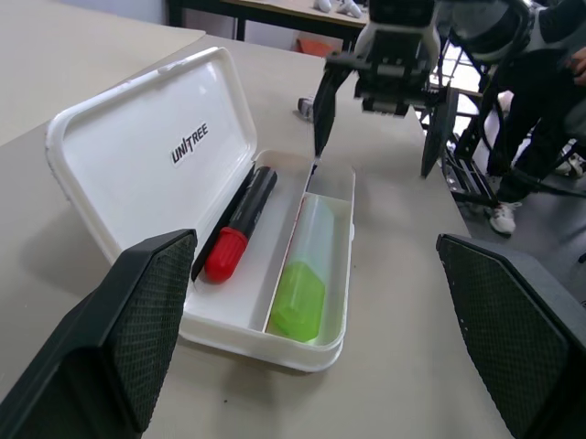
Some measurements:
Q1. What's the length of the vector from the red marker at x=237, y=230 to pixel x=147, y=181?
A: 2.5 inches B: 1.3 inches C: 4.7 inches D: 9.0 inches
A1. A: 2.5 inches

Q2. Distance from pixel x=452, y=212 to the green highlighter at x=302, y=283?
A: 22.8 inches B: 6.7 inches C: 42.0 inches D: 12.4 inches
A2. B: 6.7 inches

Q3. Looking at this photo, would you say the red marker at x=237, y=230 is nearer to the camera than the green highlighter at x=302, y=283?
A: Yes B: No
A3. B: No

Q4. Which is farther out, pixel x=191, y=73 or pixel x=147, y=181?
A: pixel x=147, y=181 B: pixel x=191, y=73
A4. B: pixel x=191, y=73

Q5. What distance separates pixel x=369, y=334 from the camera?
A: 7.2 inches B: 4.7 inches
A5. A: 7.2 inches

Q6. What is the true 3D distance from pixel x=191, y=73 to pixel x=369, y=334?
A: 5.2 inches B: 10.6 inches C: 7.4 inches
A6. C: 7.4 inches

